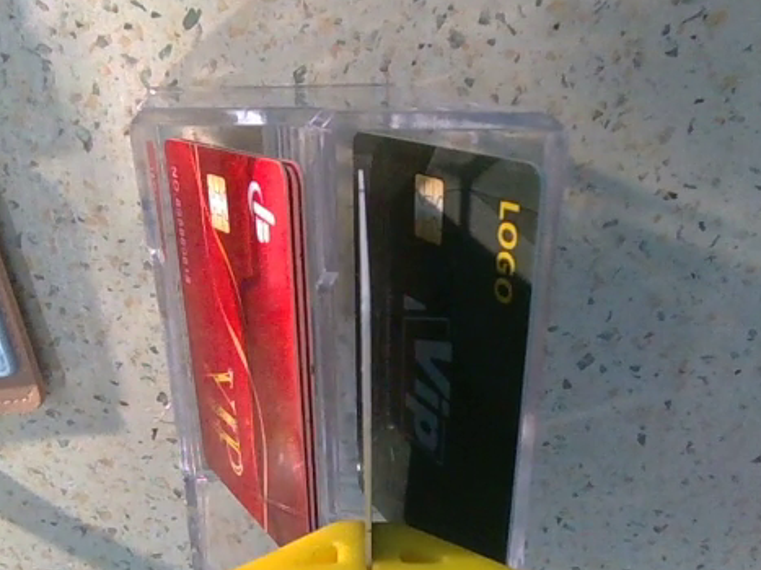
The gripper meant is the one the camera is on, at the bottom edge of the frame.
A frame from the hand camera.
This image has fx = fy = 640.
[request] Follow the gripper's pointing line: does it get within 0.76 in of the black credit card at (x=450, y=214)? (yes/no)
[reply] no
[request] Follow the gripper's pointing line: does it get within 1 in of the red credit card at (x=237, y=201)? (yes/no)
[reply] no
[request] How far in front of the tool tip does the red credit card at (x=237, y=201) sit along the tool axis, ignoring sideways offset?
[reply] roughly 5 cm
